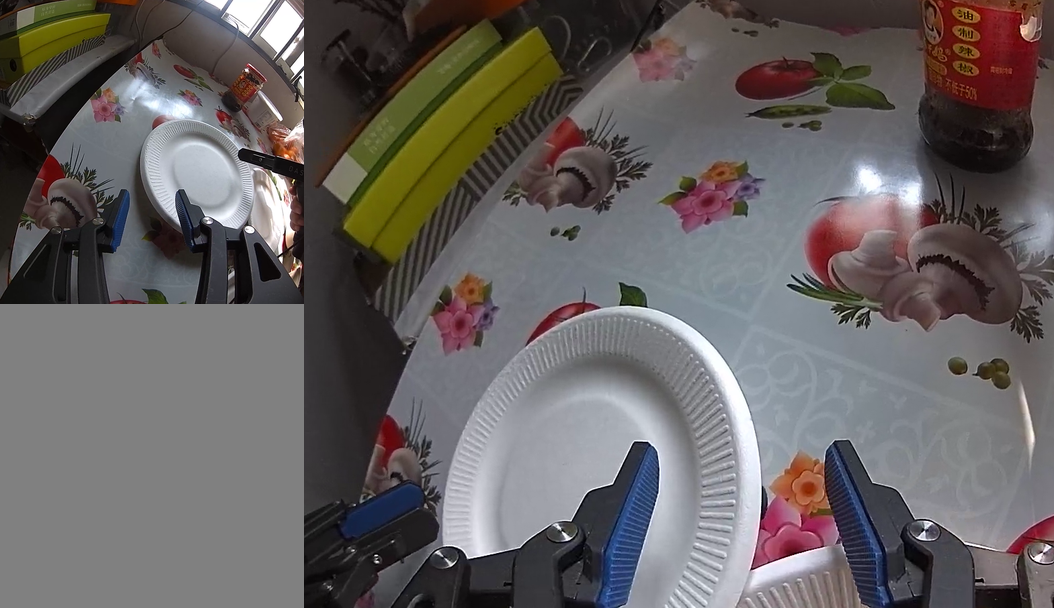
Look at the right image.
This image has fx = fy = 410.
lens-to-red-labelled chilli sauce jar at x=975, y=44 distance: 114 mm
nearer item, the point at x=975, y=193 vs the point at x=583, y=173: The point at x=975, y=193
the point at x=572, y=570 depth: 69 mm
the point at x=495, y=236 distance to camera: 273 mm
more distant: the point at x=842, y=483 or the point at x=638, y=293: The point at x=638, y=293
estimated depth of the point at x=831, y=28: 309 mm
